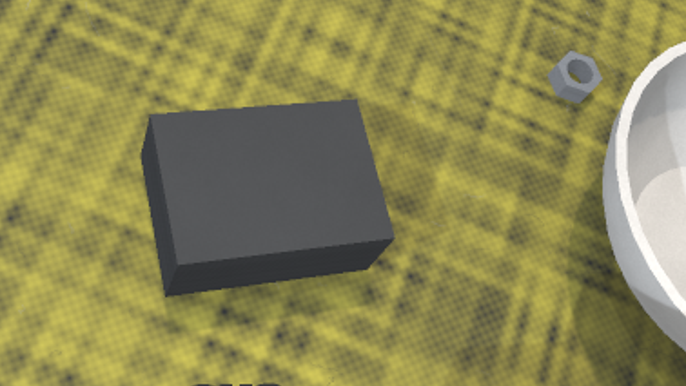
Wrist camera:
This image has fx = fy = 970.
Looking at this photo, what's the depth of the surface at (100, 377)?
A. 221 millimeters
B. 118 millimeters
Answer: A
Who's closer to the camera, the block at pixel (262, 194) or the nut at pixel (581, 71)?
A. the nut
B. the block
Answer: B
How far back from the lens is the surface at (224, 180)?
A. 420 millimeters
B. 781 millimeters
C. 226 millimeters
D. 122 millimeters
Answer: C
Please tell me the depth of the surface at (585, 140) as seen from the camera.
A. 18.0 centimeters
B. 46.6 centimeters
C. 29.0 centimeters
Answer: C
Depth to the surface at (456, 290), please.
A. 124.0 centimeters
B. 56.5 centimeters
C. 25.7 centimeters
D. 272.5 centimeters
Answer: C
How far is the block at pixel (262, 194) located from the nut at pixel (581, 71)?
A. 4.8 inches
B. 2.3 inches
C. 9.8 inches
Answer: A
